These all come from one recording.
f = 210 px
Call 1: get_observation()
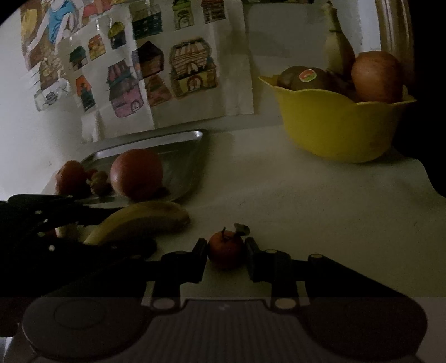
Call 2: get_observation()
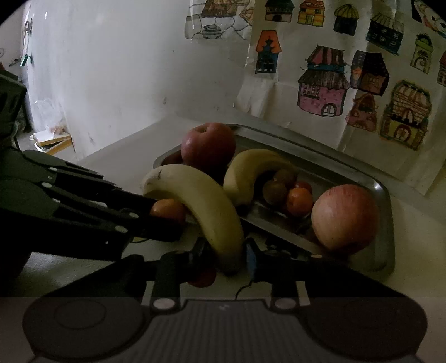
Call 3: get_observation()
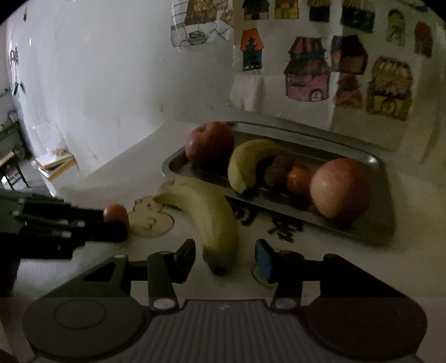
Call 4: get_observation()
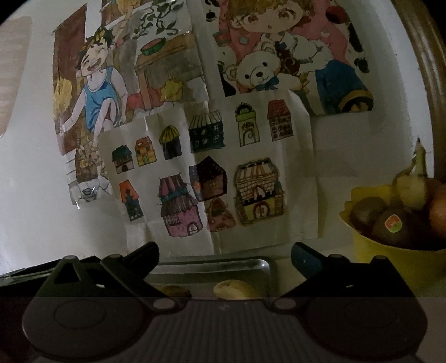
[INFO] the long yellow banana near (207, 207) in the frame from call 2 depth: 16.3 cm.
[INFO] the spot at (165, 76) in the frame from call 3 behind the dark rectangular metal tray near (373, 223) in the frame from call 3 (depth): 22.8 cm.
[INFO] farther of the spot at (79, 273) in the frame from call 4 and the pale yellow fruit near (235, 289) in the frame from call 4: The pale yellow fruit near (235, 289) in the frame from call 4.
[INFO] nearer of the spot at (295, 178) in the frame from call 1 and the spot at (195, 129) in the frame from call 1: The spot at (295, 178) in the frame from call 1.
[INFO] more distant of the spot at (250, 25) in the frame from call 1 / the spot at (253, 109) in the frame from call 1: The spot at (253, 109) in the frame from call 1.
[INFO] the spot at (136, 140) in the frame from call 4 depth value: 33.5 cm.
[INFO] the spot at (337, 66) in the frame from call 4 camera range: 26.0 cm.
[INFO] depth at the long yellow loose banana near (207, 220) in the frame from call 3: 17.0 cm.
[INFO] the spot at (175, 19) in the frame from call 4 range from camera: 26.8 cm.
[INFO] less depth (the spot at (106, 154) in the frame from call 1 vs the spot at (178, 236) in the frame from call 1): The spot at (178, 236) in the frame from call 1.
